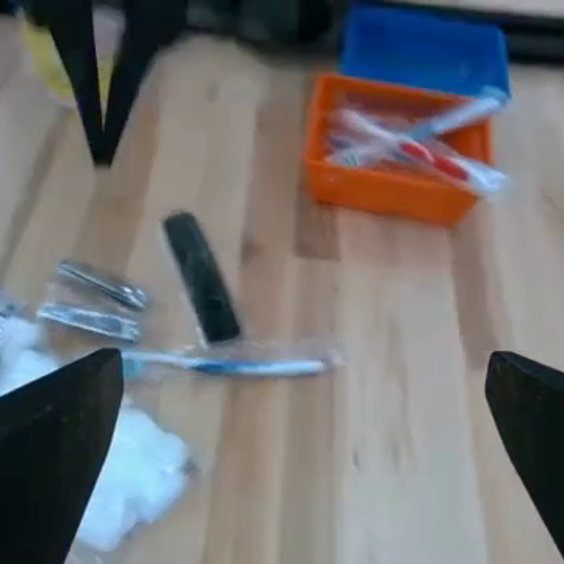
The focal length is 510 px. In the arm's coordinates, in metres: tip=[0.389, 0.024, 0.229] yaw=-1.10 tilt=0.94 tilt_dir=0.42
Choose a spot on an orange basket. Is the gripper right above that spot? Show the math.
Orange basket: pixel (392, 190)
Spot straight below the gripper: (252, 528)
Error right in the picture ≈ 0.109 m
Error up in the picture ≈ 0.243 m
Picture right, in the arm's axes = (cos(yaw), sin(yaw)) = (cos(-1.10), sin(-1.10)) = (0.454, -0.891)
Picture up, in the arm's axes = (-sin(yaw), cos(yaw)) = (0.891, 0.454)
Move = error right × picture right + error up × picture up = 0.109 × (0.454, -0.891) + 0.243 × (0.891, 0.454) = (0.266, 0.013) m
Target = tip + move = (0.389, 0.024) + (0.266, 0.013) = (0.655, 0.037) m
Length of the move = √(0.266² + 0.013²) = 0.266 m
Lined up (within 0.02 m)? 0.266 ≥ 0.02, so no
